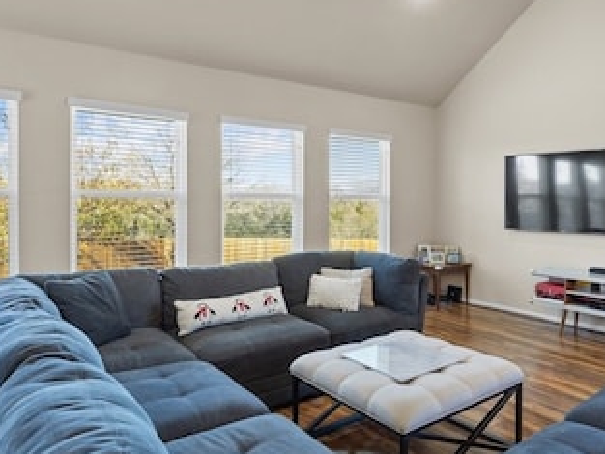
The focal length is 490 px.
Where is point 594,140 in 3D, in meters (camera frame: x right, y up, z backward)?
(2.79, 0.83, -4.25)

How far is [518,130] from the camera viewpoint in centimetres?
496

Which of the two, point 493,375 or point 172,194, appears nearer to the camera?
point 493,375

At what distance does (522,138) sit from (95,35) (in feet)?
13.3

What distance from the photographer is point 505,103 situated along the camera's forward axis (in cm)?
508

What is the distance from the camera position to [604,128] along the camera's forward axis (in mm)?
4165

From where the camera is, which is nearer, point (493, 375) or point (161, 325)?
point (493, 375)

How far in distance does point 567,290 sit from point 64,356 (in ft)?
13.3

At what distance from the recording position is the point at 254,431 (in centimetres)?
192

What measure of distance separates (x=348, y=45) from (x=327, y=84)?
59cm

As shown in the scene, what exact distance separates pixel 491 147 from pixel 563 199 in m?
1.10

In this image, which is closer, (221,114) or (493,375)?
(493,375)

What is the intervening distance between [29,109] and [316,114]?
97.9 inches

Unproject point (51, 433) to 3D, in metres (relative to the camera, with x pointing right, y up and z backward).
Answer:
(-0.47, -0.39, -1.06)

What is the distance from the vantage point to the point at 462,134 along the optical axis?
5.69 metres

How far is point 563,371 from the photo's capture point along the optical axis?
135 inches

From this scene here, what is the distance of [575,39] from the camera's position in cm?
433

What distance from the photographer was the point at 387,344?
2749 millimetres

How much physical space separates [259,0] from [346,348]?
2.82 m

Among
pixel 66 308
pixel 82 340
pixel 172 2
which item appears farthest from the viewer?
pixel 172 2

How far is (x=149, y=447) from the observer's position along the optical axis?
1.10 m

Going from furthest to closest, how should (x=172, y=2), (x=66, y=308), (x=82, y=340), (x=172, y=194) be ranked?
(x=172, y=194) → (x=172, y=2) → (x=66, y=308) → (x=82, y=340)

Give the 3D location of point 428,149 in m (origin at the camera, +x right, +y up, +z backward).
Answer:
(1.64, 1.00, -6.06)
